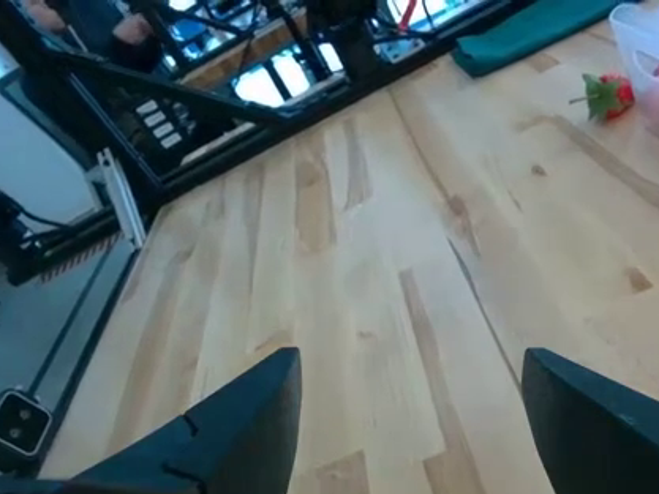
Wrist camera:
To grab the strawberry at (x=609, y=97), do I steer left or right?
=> right
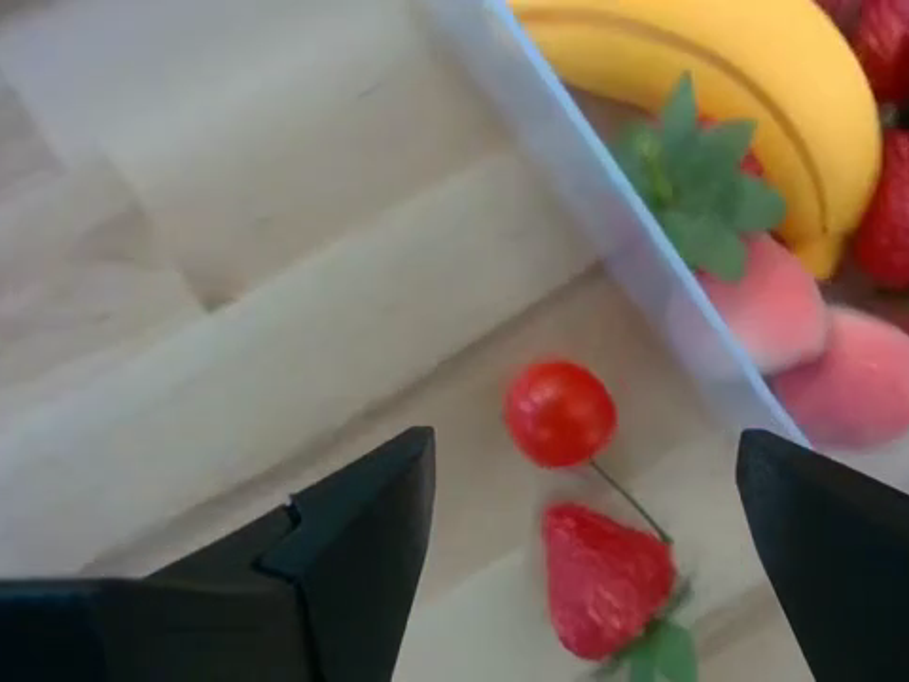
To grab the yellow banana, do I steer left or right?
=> right
